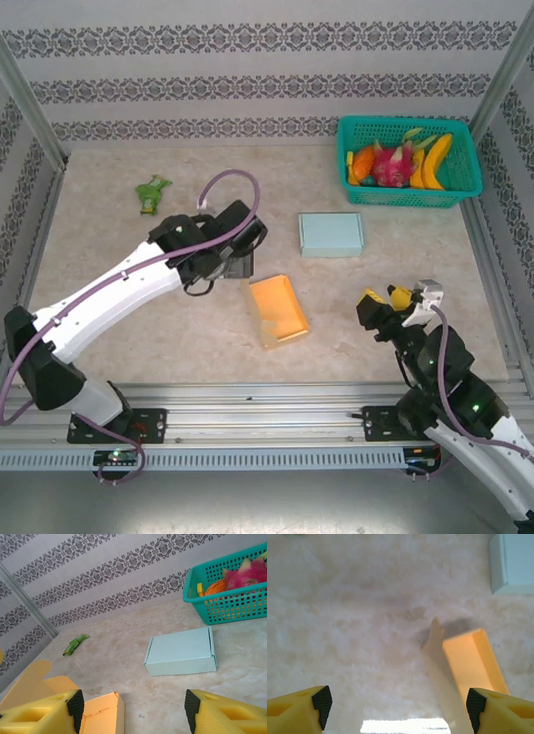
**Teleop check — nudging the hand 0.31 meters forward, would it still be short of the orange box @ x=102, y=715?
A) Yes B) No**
B)

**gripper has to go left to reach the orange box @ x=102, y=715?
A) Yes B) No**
A)

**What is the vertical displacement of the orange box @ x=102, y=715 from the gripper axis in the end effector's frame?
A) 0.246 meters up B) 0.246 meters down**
B)

